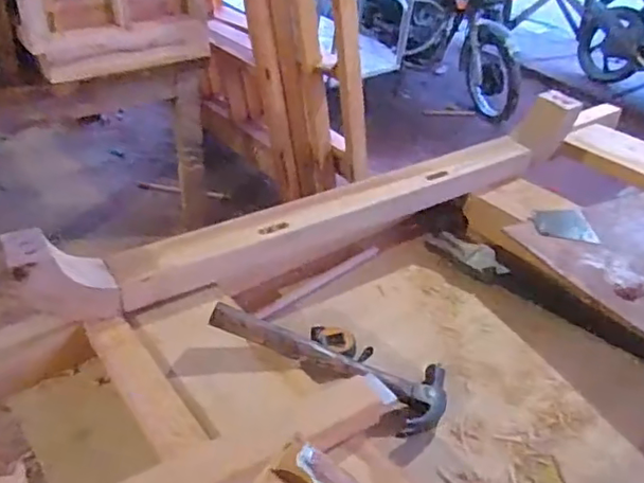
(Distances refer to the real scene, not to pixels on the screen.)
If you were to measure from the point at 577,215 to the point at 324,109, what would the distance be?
1.418 metres

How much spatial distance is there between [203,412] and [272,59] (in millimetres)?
1644

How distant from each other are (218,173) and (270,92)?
38.3cm

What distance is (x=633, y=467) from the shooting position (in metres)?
0.735

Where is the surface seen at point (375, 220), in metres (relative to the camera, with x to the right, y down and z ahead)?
(0.093, -0.036, 1.054)

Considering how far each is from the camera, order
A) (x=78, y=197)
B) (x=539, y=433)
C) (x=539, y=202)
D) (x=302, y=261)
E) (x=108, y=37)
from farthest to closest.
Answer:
(x=78, y=197) > (x=108, y=37) > (x=539, y=202) > (x=302, y=261) > (x=539, y=433)

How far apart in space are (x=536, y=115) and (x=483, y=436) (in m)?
0.708

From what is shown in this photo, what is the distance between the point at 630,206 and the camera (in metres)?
1.071

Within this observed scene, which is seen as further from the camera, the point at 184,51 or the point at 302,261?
the point at 184,51

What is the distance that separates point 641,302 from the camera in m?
0.876

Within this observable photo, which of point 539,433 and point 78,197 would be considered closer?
point 539,433

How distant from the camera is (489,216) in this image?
3.598 ft

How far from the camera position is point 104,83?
1.885 meters

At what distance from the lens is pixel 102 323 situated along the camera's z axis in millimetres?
836

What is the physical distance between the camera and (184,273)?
86.4 centimetres

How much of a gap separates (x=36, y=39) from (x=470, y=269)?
4.719 feet

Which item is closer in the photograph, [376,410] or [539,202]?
[376,410]

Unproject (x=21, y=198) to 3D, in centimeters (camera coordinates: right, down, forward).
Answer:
(-104.5, -14.9, 211.0)

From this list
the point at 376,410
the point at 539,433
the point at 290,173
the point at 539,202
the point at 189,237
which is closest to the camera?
the point at 376,410

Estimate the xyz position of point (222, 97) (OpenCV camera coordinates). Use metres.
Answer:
(-0.411, -0.596, 2.519)

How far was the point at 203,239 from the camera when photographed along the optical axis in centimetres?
88.7

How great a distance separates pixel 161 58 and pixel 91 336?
1323 mm

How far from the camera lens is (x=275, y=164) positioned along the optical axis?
2.392m
